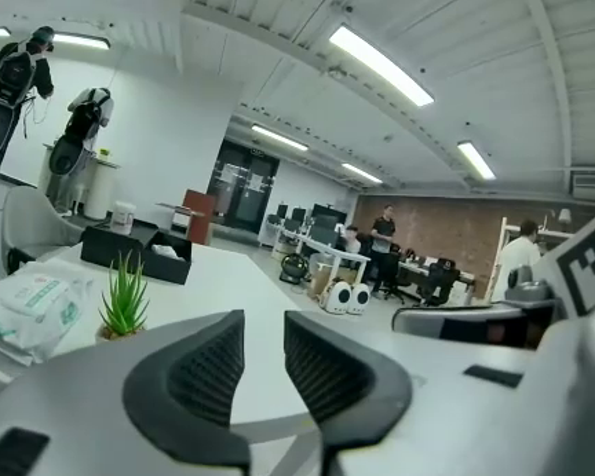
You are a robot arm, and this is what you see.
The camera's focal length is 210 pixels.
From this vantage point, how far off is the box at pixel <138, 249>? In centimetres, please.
Around 39cm
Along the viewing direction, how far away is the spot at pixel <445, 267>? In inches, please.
Around 127in
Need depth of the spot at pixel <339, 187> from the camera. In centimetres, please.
Around 514cm
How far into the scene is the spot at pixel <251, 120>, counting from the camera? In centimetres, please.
Around 361cm
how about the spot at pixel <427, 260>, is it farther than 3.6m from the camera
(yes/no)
Yes
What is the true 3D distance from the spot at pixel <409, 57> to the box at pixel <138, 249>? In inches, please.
Around 106in
